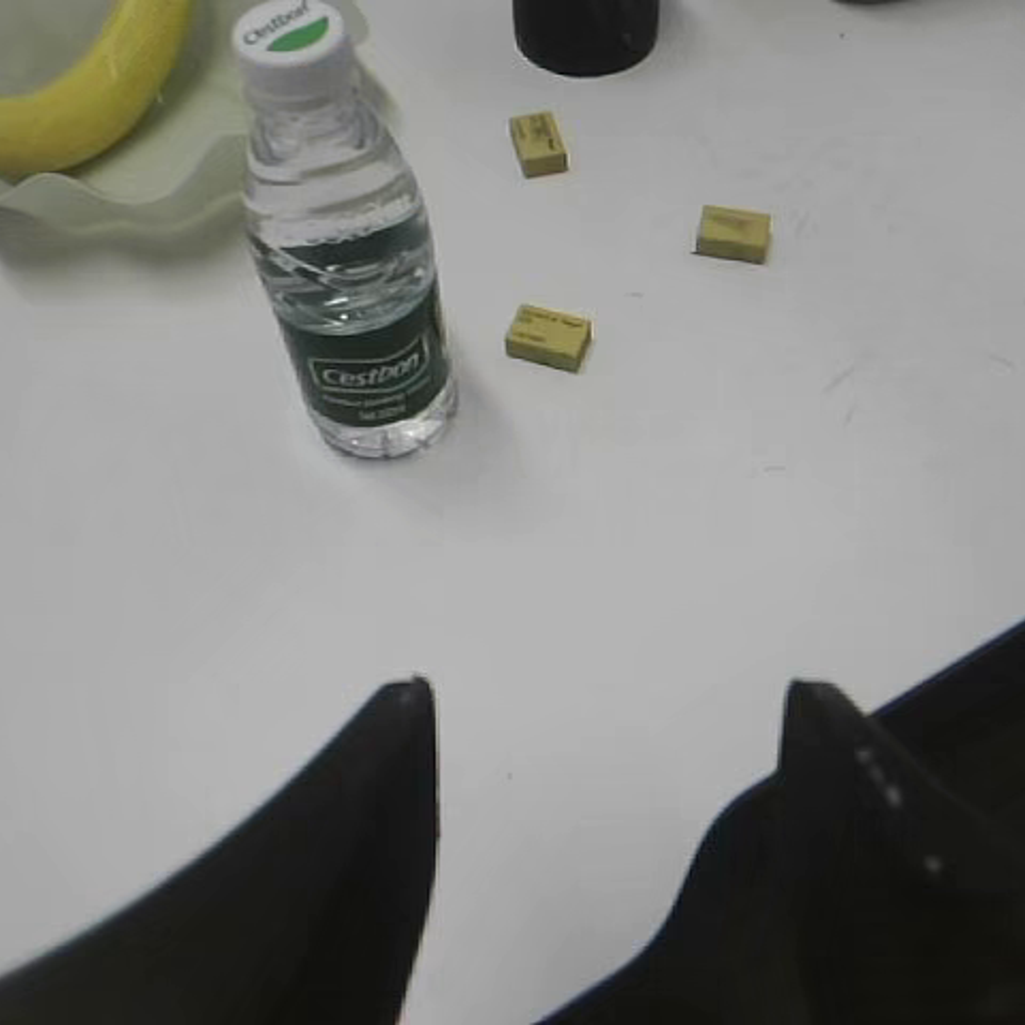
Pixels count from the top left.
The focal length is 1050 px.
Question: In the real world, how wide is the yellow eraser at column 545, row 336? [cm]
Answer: The yellow eraser at column 545, row 336: about 2.3 centimeters.

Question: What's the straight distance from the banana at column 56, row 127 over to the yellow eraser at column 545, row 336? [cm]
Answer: ~24.9 centimeters

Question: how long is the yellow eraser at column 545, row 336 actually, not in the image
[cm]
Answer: I make the yellow eraser at column 545, row 336 about 3.3 centimeters.

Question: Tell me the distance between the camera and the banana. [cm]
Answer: It's 48.1 centimeters away.

